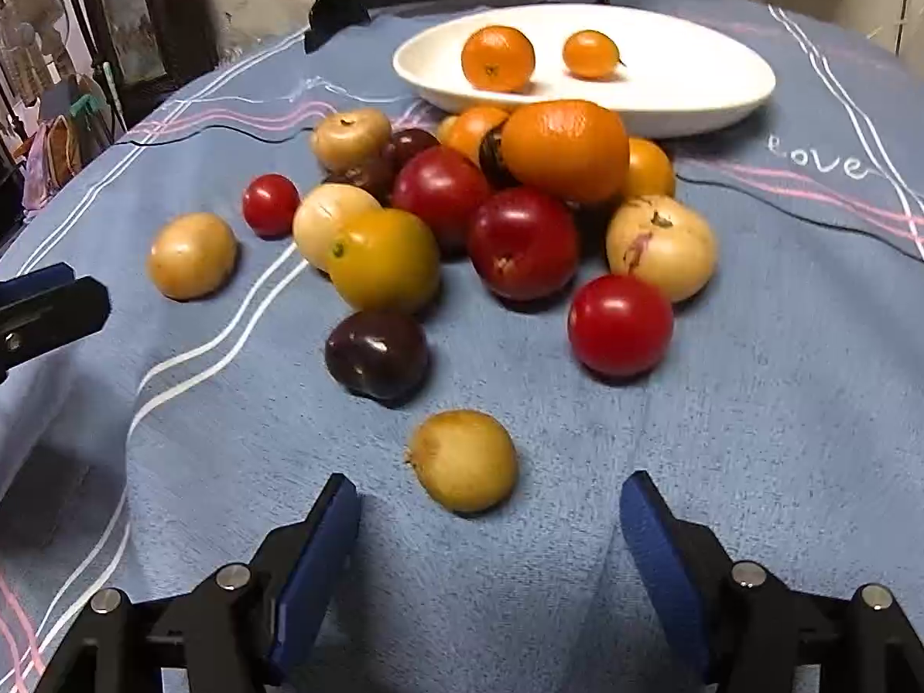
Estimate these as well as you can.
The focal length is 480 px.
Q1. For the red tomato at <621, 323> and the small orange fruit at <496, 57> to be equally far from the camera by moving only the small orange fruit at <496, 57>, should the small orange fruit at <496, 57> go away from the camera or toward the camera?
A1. Toward the camera

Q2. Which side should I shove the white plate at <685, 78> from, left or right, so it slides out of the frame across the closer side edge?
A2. Left

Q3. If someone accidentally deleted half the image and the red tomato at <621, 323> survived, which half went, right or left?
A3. Left

